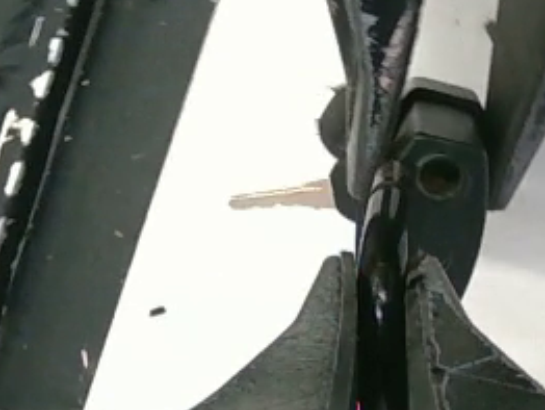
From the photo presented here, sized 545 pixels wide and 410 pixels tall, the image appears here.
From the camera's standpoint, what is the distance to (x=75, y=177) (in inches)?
12.16

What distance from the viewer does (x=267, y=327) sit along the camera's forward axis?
283mm

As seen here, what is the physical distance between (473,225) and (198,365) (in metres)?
0.147

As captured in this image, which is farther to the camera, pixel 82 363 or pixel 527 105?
pixel 82 363

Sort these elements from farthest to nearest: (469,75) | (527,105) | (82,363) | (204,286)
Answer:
(82,363) → (204,286) → (469,75) → (527,105)

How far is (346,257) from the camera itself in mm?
142

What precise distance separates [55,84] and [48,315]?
0.281 feet

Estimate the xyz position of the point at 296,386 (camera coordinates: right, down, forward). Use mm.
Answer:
(3, 19, 88)

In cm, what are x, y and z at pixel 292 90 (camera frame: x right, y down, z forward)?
(0.7, -3.9, 27.5)

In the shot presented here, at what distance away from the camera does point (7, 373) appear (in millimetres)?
321

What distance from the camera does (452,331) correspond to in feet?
0.337

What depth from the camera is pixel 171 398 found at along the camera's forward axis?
0.292 meters

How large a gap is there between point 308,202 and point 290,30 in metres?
0.058

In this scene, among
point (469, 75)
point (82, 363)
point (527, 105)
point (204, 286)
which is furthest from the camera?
point (82, 363)

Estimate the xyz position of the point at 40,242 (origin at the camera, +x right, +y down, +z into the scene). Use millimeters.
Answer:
(-83, 13, 314)

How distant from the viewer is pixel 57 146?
0.309 metres

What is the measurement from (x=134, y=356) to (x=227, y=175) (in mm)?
71

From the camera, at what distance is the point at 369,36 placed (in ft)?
0.520

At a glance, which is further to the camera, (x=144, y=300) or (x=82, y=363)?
(x=82, y=363)

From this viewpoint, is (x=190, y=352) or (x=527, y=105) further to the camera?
(x=190, y=352)

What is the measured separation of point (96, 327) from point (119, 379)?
0.026 m

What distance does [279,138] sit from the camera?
277 millimetres
